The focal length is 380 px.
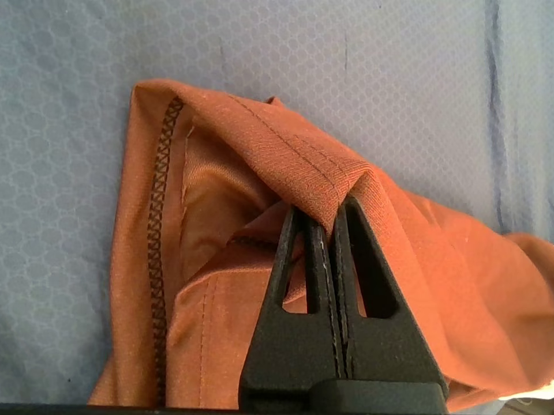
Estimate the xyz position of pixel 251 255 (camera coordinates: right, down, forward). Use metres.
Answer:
(-0.010, 0.019, 0.150)

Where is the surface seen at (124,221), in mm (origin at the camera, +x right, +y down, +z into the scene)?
(-60, 5, 150)

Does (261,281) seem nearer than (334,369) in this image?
No

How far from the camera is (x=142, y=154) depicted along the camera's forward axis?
152 mm

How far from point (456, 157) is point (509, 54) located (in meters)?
0.12

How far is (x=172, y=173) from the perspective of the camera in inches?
6.12

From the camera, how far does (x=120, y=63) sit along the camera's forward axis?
15.1 centimetres

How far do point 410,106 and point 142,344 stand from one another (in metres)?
0.21

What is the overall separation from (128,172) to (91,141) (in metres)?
0.02

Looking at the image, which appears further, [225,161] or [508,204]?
[508,204]

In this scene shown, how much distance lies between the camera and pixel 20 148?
0.13 m

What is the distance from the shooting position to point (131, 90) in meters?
0.15

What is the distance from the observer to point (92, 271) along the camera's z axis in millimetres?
149

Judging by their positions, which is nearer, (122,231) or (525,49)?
(122,231)

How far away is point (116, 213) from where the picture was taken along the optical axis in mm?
151

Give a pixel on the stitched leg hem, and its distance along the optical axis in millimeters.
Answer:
[289,150], 122 millimeters

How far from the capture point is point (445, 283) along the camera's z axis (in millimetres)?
244

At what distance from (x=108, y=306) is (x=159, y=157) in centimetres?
6.4
